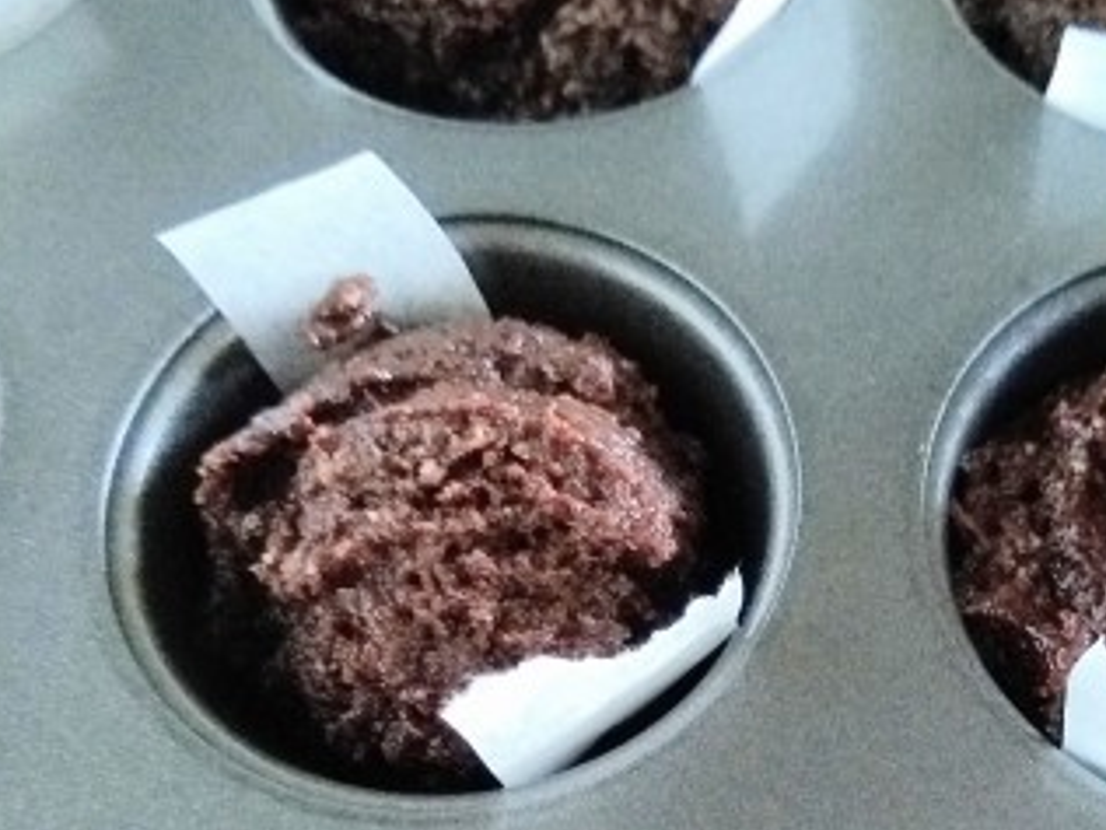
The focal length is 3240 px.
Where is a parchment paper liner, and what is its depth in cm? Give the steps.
Location: (414, 292)
Endpoints: (274, 187), (617, 726)
Size in pixels = √((617 − 274)² + (726 − 187)²) = 639 px
Physical size ≈ 6.4 cm
Distance = focal length × physical size ÷ size in pixels = 3240 × 6.4 ÷ 639 = 32.5 cm
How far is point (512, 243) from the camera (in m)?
0.332
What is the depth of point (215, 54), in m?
0.343
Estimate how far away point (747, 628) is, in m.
0.314
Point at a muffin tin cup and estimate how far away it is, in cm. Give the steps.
Location: (526, 288)
Endpoints: (113, 597), (771, 379)
Size in pixels = √((771 − 113)² + (597 − 379)²) = 693 px
Physical size ≈ 7.0 cm
Distance = focal length × physical size ÷ size in pixels = 3240 × 7.0 ÷ 693 = 32.7 cm
